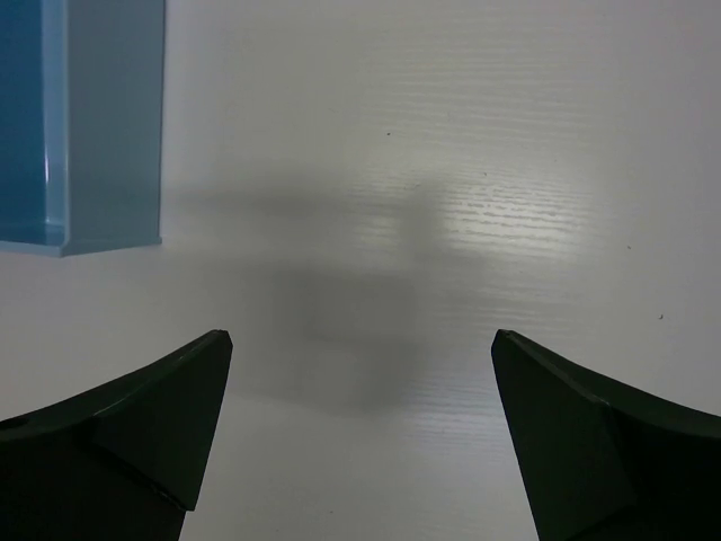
Question: What's the lateral misalignment of the blue bin at pixel (81, 61) relative to the jaws?
[A] right 11.6 centimetres
[B] left 11.6 centimetres
Answer: B

Question: How far must the end effector move forward until its tips are level with the blue bin at pixel (81, 61)?
[A] 22.2 centimetres
[B] 15.4 centimetres
[C] 7.4 centimetres
[D] 10.7 centimetres
Answer: D

